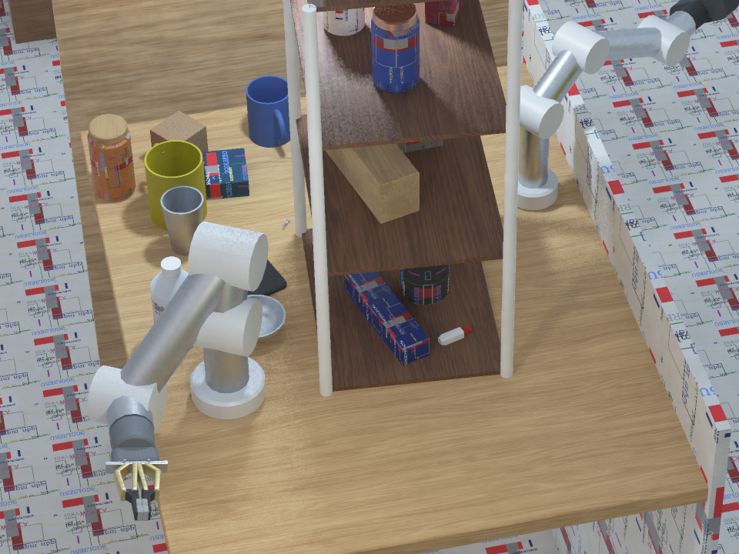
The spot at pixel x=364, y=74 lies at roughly 3.51 metres from the camera.
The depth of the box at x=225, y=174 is 4.03 metres.
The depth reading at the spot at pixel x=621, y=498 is 3.55 metres.
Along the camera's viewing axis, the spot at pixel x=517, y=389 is 3.71 metres out.
